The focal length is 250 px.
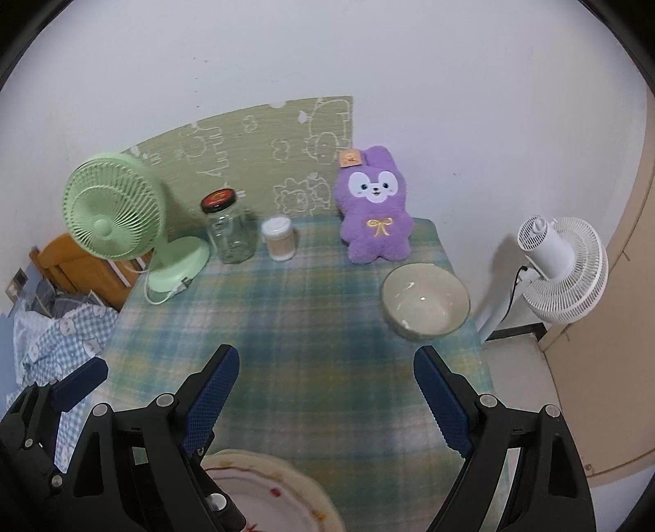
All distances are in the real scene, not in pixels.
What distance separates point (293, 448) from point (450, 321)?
25.9 cm

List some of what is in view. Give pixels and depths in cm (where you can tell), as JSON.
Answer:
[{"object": "white floor fan", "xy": [561, 266]}, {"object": "pale patterned bowl", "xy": [426, 303], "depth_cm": 35.7}]

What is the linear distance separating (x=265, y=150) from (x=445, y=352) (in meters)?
0.485

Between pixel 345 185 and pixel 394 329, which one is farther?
pixel 345 185

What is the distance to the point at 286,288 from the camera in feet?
1.429

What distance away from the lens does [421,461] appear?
0.226m

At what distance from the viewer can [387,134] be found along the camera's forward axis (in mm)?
421

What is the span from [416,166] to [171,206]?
22.95 inches

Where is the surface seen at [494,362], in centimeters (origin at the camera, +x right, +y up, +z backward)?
(80.5, -39.0, -95.9)

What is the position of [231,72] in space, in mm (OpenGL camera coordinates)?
(-172, 381, -321)

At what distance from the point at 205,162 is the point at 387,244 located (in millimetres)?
415

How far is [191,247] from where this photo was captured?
51.3 cm

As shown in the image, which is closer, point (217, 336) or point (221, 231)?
point (217, 336)

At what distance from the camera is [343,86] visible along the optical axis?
1.163 feet

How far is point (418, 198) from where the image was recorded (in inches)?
20.56

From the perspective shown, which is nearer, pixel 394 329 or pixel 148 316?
pixel 394 329

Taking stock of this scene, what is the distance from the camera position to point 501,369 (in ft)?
3.043

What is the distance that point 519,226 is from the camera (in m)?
0.549
